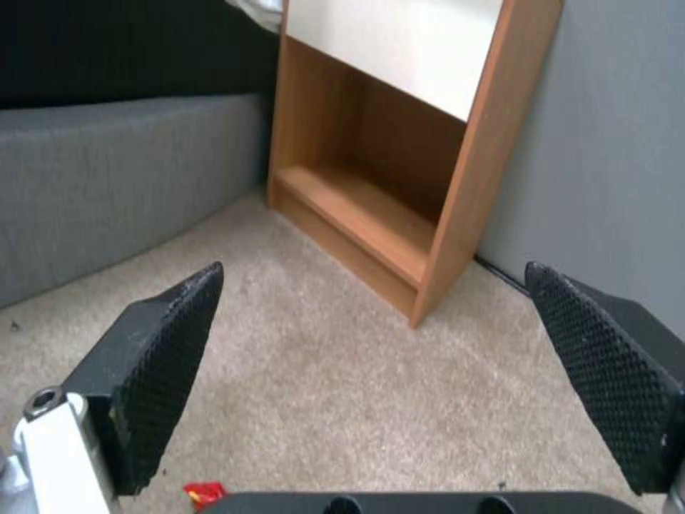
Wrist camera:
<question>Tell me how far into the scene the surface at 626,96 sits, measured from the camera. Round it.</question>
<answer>0.60m</answer>
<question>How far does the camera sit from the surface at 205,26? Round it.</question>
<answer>0.55m</answer>
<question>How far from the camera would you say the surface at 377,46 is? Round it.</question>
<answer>0.53m</answer>
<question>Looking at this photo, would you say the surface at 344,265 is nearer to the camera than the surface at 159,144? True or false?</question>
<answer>false</answer>
